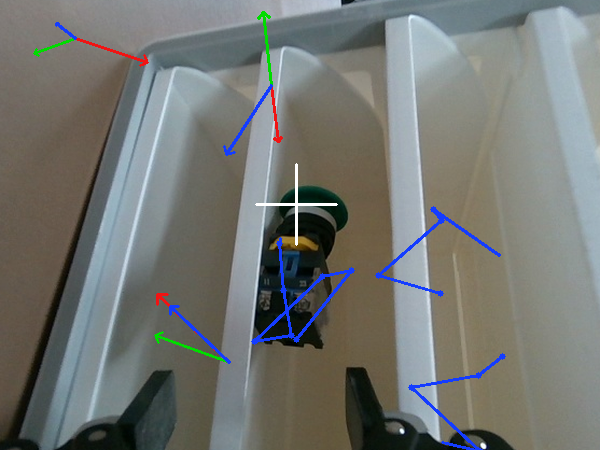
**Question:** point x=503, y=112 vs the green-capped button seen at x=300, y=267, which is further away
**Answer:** point x=503, y=112

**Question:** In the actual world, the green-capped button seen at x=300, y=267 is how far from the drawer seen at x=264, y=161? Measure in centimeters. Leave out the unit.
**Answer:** 5.4

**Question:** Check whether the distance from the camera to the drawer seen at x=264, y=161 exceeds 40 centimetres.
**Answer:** no

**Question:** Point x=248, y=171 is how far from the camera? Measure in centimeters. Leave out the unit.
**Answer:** 20.0

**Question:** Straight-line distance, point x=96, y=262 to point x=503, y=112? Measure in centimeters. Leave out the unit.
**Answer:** 23.9

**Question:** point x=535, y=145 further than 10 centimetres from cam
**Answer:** yes

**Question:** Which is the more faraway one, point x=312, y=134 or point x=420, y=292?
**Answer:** point x=312, y=134

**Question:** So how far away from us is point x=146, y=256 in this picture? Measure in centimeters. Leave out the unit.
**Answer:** 20.5

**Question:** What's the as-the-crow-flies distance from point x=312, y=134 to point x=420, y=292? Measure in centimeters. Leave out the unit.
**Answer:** 15.3

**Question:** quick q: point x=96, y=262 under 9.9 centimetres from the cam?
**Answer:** no

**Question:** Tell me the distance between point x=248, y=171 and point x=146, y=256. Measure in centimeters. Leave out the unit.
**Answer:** 6.6

